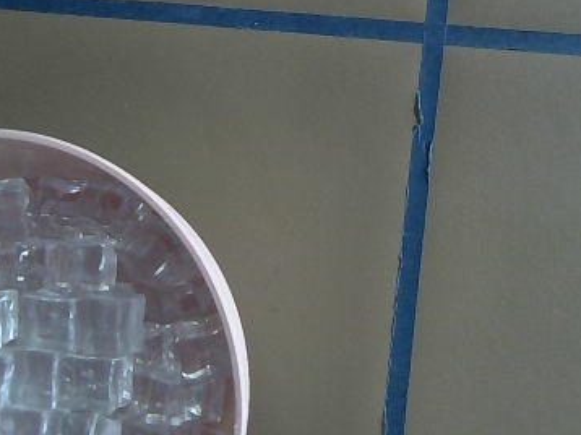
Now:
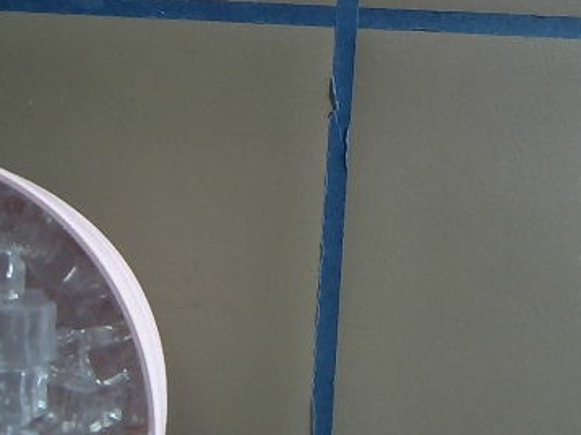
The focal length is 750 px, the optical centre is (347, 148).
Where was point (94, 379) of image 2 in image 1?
[180, 372]
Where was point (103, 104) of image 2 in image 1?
[194, 110]
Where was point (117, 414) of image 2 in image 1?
[197, 410]
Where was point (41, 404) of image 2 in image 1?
[125, 395]
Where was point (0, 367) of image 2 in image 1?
[90, 355]
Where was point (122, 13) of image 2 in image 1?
[217, 23]
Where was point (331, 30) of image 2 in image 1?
[419, 45]
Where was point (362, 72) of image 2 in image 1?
[448, 88]
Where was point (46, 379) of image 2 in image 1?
[131, 370]
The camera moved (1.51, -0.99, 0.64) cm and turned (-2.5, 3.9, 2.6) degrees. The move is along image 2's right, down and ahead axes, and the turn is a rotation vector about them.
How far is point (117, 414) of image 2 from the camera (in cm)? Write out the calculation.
Match in image 1: (197, 410)
Lens distortion: small
Corrected for the turn = (197, 410) rotated by (2.5, -3.9, -2.6) degrees = (157, 385)
Shift in x = 157 - 117 = 40 px
Pixels from centre = 157 - 347 = -190 px
Depth = (focal length × move right - pixels from centre × move ahead) / shift = (750 × 1.51 - (-190) × 0.64) / 40 = (1132.5 - (-121.6)) / 40 = 1254.1 / 40 = 31.4 cm
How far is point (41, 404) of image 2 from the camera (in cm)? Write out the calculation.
Match in image 1: (125, 395)
Lens distortion: small
Corrected for the turn = (125, 395) rotated by (2.5, -3.9, -2.6) degrees = (83, 375)
Shift in x = 83 - 41 = 42 px
Pixels from centre = 83 - 347 = -264 px
Depth = (focal length × move right - pixels from centre × move ahead) / shift = (750 × 1.51 - (-264) × 0.64) / 42 = (1132.5 - (-168.96)) / 42 = 1301.46 / 42 = 31.0 cm
